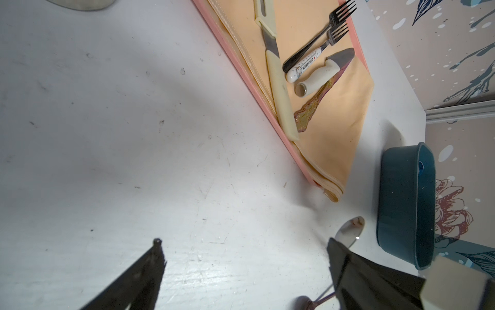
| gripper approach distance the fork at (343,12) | 30 cm |
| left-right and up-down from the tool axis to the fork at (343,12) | Right: 16 cm, up: 15 cm |
